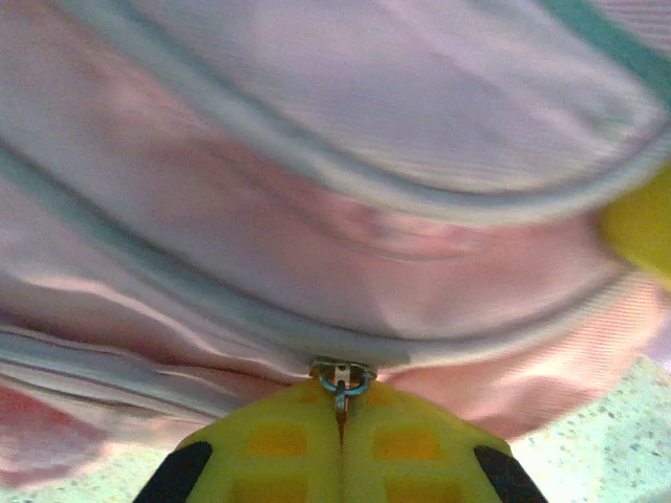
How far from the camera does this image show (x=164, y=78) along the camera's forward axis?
86mm

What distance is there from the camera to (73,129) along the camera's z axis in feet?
0.30

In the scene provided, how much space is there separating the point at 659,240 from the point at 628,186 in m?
0.02

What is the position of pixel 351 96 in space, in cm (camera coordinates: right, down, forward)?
(0.3, -3.3, 8.7)

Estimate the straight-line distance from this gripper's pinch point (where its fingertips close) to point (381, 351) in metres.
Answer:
0.01

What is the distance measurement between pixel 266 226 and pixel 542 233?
0.07 meters

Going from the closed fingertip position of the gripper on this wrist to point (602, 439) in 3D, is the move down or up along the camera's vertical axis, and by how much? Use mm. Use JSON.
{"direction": "down", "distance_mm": 57}

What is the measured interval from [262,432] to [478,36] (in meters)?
0.09

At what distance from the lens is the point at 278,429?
2.73 inches

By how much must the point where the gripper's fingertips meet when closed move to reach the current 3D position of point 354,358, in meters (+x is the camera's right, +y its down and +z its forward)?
(0.003, -0.008, 0.005)

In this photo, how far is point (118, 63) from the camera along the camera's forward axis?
88 millimetres

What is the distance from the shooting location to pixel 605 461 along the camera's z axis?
19.5cm

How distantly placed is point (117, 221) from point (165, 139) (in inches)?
0.88

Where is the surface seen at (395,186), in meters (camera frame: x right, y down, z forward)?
(0.013, -0.014, 0.088)

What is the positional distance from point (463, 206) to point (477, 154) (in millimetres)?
12

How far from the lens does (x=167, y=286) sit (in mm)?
96

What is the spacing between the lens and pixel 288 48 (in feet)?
0.28

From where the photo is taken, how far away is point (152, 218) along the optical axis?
0.09m

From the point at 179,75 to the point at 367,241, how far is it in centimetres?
5.4

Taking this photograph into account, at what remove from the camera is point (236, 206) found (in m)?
0.09

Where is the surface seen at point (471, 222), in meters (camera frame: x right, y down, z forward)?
(0.030, -0.006, 0.090)

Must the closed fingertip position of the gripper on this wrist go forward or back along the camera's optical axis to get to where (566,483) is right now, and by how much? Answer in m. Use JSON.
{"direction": "forward", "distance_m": 0.100}
